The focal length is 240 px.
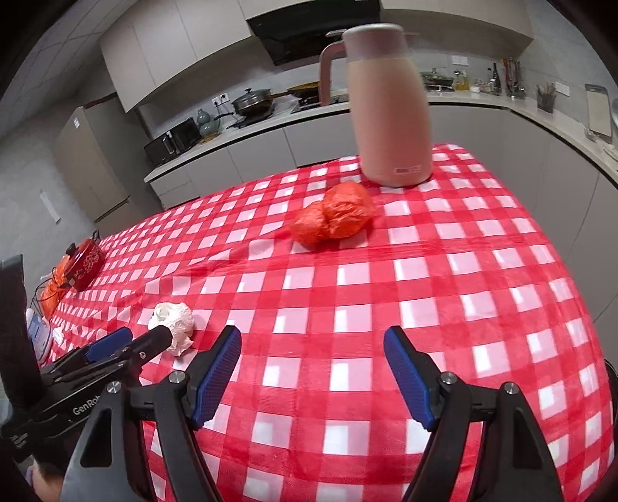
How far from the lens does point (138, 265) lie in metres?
0.425

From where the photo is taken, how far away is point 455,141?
4.141ft

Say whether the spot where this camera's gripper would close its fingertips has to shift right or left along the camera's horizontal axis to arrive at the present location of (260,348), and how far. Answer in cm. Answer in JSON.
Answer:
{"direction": "left", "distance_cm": 5.2}

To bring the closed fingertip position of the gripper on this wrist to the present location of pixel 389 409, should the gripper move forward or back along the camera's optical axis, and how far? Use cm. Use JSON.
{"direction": "forward", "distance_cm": 2.4}

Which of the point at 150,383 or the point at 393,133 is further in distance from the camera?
the point at 393,133

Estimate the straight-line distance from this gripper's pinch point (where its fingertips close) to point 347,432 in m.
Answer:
0.098

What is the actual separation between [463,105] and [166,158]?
2345mm

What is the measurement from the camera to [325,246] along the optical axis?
0.969 feet

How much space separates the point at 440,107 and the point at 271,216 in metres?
1.490

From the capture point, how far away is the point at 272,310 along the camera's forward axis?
25.2 cm

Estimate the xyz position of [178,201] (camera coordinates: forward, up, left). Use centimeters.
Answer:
(180.8, 57.1, 117.1)

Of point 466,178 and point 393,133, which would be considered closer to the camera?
point 393,133

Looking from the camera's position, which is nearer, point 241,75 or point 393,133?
point 393,133

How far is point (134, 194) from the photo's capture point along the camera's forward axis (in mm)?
1623

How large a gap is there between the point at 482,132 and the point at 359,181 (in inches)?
62.42

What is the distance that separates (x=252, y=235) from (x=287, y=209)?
0.240 feet

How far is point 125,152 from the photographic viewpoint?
1.476 meters

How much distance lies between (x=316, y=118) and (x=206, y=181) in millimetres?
978

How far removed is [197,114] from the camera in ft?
5.530

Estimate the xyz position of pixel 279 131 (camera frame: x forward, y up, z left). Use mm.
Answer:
(1364, 878, 208)

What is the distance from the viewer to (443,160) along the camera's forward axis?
1.232 feet

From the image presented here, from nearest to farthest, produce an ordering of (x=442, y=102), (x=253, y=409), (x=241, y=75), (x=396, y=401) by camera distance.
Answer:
1. (x=396, y=401)
2. (x=253, y=409)
3. (x=442, y=102)
4. (x=241, y=75)

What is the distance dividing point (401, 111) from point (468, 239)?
0.624ft

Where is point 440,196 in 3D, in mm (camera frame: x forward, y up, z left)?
(305, 104, -192)

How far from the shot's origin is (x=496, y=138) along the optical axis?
3.771ft

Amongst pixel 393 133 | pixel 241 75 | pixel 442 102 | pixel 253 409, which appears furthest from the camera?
pixel 241 75

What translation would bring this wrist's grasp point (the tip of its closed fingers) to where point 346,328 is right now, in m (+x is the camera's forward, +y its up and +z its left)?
(0.085, -0.022, -0.032)
